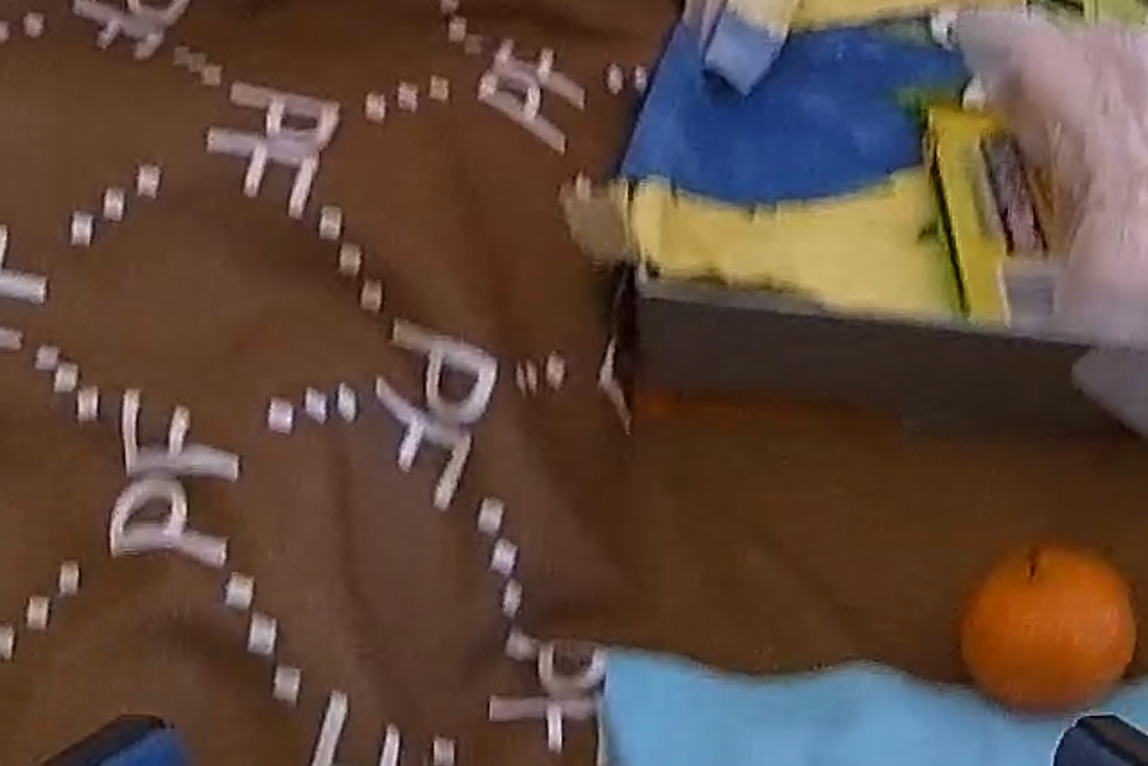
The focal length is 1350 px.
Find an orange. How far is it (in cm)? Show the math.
Position in the image: (1048, 623)
Opposite edges: (1039, 713), (1057, 547)
Span in the image = √((1057 − 1039)² + (713 − 547)²) = 167 px
Actual span ≈ 3.5 cm
Distance from the camera = focal length × actual span / span in the image = 1350 × 3.5 / 167 = 28.3 cm
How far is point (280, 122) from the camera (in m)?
0.295
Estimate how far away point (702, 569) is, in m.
0.309
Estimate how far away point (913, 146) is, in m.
0.392
